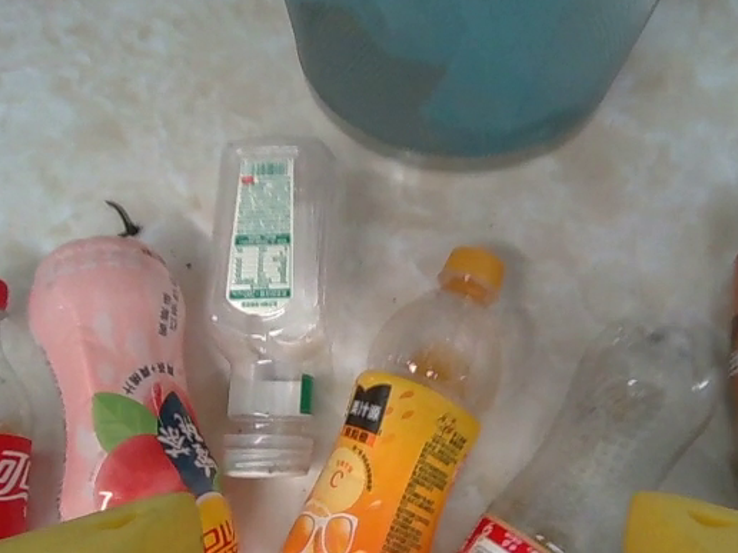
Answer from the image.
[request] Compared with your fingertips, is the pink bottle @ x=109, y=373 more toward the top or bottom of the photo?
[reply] top
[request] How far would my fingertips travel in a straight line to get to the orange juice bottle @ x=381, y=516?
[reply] roughly 13.6 cm
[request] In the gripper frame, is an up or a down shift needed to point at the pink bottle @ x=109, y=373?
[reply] down
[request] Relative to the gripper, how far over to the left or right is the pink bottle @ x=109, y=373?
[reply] left 12.6 cm
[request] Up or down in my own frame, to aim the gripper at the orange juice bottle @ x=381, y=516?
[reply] down
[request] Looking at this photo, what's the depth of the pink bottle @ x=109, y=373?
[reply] roughly 23.5 cm
